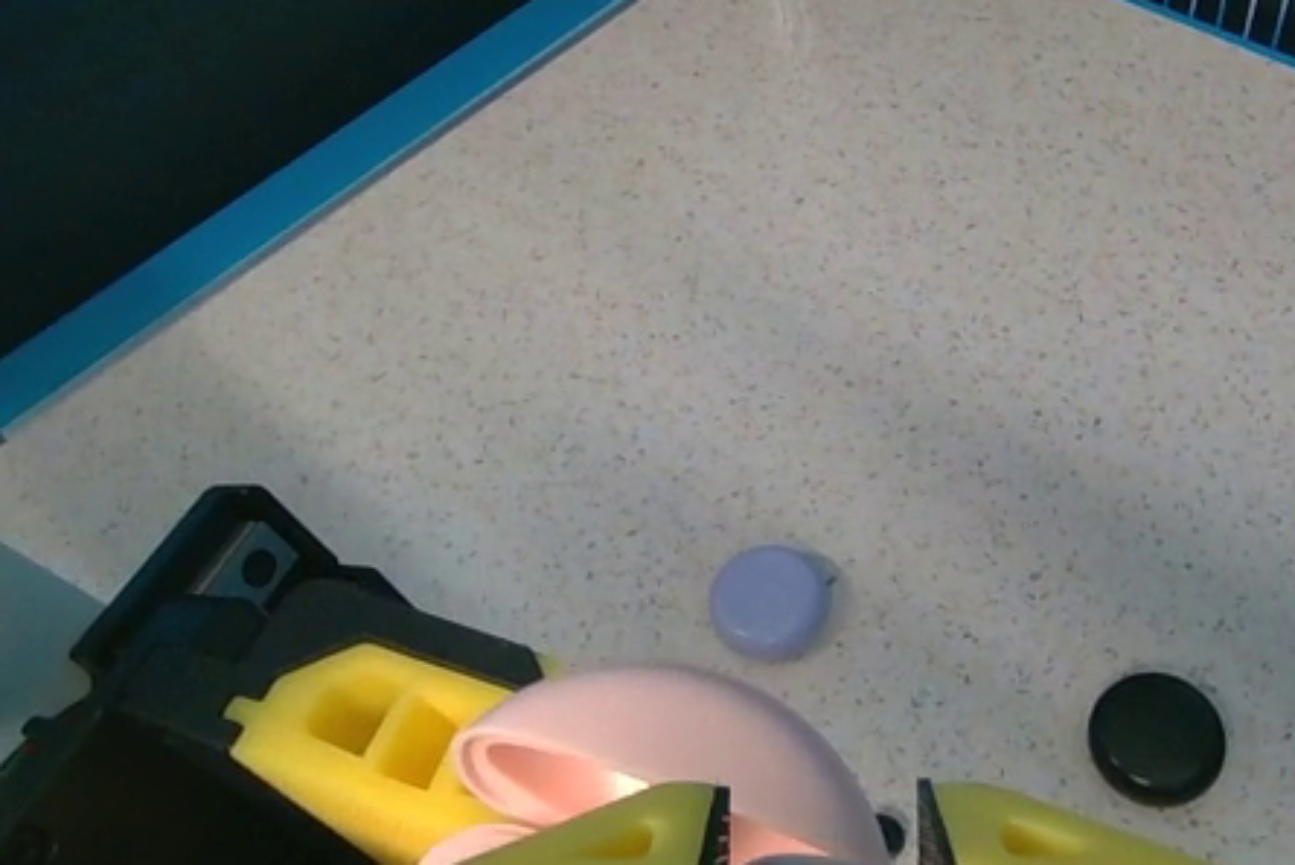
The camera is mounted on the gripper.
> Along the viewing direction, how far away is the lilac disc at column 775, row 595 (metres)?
That's 0.468 metres.
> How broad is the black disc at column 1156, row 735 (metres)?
Best guess: 0.049 metres.
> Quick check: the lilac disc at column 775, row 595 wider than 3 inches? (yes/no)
no
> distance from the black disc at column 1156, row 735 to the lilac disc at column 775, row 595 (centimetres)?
They're about 15.6 centimetres apart.
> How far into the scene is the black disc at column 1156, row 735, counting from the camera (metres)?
0.415 metres.
